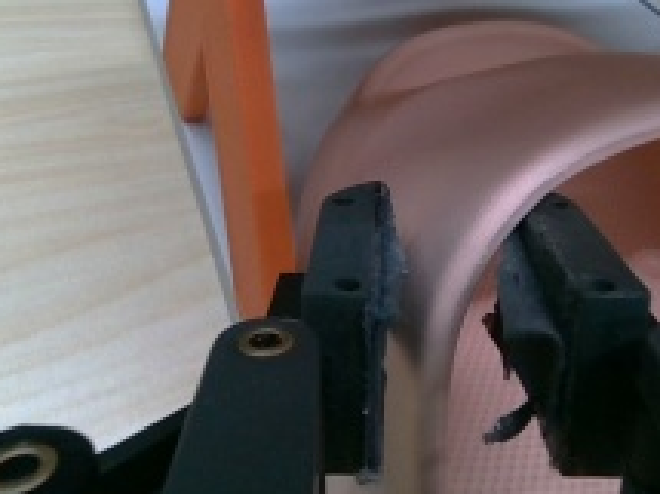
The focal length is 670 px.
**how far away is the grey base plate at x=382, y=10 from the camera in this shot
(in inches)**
10.8in

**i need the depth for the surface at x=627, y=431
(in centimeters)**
7.5cm

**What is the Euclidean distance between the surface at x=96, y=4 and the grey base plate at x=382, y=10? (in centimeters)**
11.8cm

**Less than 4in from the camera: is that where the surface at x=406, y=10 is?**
No

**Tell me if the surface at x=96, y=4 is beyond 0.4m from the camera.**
No

